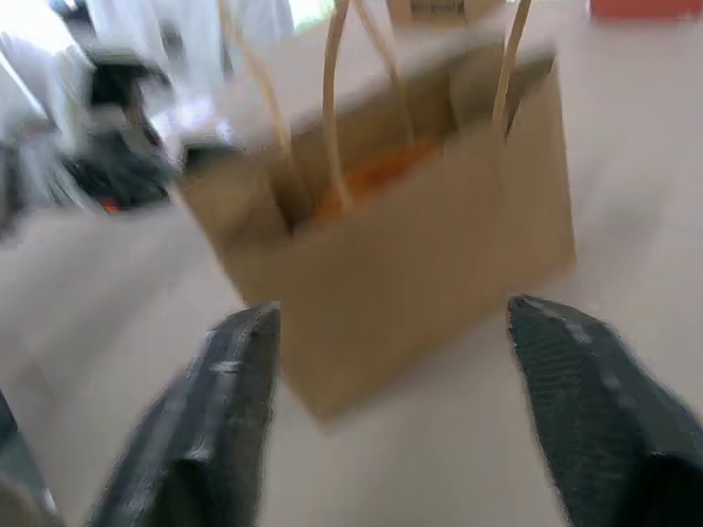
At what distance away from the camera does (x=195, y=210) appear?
230 millimetres

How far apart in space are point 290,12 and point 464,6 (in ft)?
1.593

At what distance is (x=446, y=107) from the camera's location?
0.301 metres

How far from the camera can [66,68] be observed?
304mm

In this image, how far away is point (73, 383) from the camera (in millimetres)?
365

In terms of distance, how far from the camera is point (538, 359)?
0.291 ft

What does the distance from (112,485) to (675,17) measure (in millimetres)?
600

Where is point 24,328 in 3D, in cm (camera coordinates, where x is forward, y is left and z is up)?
(43.5, 31.4, -6.2)

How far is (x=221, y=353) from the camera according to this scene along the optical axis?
7.3cm

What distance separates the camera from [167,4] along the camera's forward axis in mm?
893

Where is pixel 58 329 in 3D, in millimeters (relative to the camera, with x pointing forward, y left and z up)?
(417, 269, -60)

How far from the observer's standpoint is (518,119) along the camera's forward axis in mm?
217

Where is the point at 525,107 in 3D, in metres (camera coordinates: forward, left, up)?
(0.216, -0.082, 0.074)

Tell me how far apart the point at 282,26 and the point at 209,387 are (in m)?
0.988

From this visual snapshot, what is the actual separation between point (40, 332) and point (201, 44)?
0.713 m

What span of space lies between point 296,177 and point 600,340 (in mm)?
227

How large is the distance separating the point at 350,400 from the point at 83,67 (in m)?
0.270

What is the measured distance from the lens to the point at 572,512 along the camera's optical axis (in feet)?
0.242
